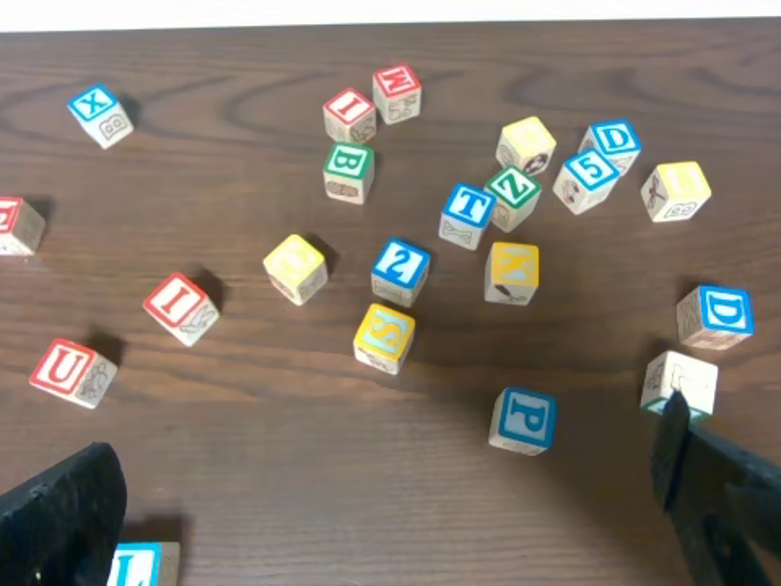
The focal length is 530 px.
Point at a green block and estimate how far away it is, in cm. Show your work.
Pixel: (350, 157)
Edges: (329, 154), (371, 165)
Apparent size = sqrt((371 - 329)^2 + (165 - 154)^2) = 43 px
Actual size: about 3.2 cm
Distance = focal length * actual size / apparent size = 530 * 3.2 / 43 = 39.4 cm
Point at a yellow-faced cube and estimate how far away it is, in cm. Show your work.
Pixel: (296, 267)
Edges: (276, 249), (317, 289)
Apparent size = sqrt((317 - 276)^2 + (289 - 249)^2) = 57 px
Actual size: about 3.8 cm
Distance = focal length * actual size / apparent size = 530 * 3.8 / 57 = 35.3 cm
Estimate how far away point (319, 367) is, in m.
0.344
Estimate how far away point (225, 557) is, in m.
0.296
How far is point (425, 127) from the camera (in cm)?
43.4
